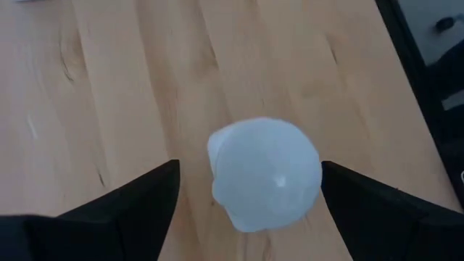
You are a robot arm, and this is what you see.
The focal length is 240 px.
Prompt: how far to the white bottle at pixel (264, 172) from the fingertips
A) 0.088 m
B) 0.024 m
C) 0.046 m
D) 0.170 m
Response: B

